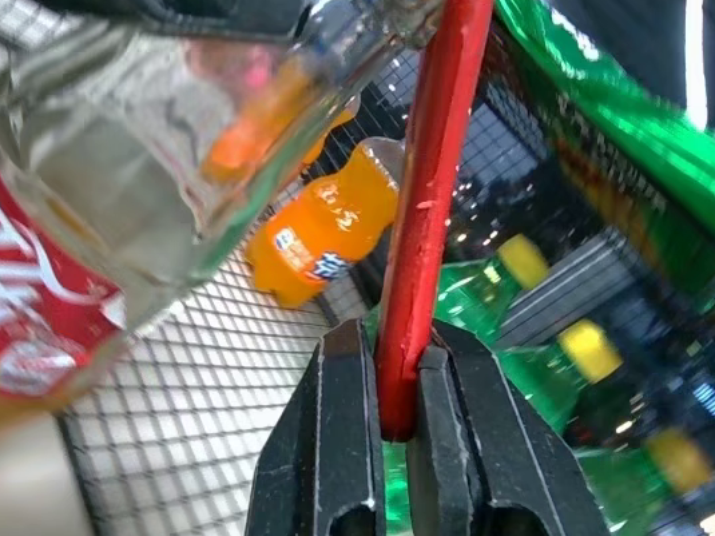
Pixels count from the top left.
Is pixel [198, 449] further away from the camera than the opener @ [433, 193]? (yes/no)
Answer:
Yes
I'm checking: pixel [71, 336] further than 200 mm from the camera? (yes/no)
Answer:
No
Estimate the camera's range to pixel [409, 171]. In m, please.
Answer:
0.078 m
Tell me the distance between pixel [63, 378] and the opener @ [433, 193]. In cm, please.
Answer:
7.9 cm
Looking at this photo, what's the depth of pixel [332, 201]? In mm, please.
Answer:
322 mm
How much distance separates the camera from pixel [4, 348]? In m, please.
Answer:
0.091 m
